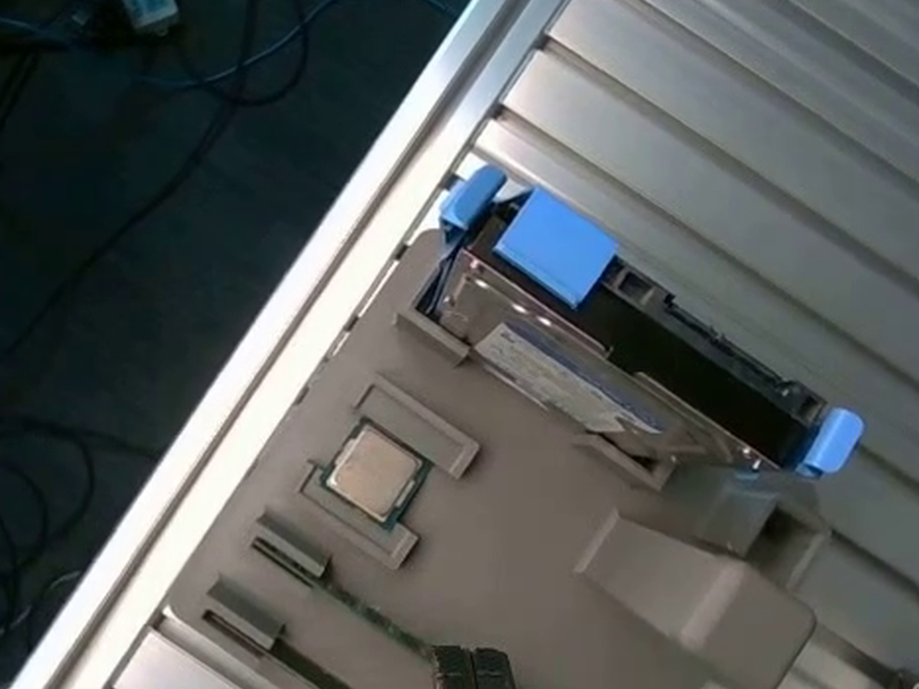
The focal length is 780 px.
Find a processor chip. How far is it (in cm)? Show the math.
Position in the image: (376, 471)
Endpoints: (342, 451), (410, 497)
Span in pixels = √((410 − 342)² + (497 − 451)²) = 82 px
Real span ≈ 3.6 cm
Depth = focal length × real span ÷ span in pixels = 780 × 3.6 ÷ 82 = 34.2 cm
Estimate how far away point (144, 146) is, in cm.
119.2
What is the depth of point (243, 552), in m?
0.342
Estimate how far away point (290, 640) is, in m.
0.341
